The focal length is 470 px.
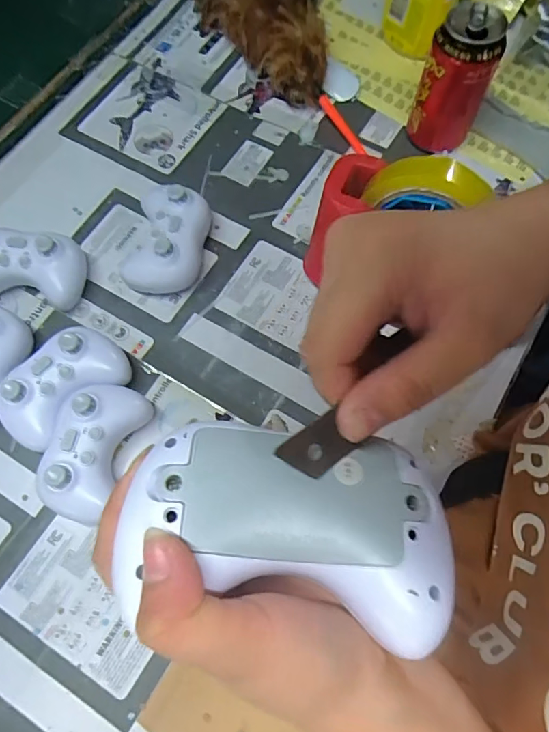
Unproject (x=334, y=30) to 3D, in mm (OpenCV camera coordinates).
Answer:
(72, -407, 605)

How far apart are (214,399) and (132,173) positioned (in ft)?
0.913

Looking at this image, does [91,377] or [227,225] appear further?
[227,225]

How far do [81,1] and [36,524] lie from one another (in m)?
0.658

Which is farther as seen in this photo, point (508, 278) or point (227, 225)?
point (227, 225)

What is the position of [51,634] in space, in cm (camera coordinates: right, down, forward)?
(-17.2, 20.7, 34.0)

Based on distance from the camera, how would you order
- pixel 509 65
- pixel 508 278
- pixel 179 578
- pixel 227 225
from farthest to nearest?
pixel 509 65 → pixel 227 225 → pixel 508 278 → pixel 179 578

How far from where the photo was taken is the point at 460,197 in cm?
34.3

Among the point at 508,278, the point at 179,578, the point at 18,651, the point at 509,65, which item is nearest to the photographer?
the point at 179,578

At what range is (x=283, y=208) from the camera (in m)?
0.503

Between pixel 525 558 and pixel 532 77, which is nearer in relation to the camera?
pixel 525 558

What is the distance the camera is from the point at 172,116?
55.4cm

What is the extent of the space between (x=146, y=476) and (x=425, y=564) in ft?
0.311

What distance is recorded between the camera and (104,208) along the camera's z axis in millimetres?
500

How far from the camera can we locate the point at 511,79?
57.8cm

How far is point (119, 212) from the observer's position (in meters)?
0.500

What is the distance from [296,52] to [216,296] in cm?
28.4

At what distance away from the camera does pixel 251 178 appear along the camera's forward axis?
52.3 centimetres

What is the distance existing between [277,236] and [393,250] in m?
0.361

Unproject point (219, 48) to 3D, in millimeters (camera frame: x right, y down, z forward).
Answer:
(-69, -388, 603)

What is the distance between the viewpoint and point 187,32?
2.014ft

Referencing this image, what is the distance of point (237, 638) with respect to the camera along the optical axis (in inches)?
4.91

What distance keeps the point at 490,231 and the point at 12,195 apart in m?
0.513
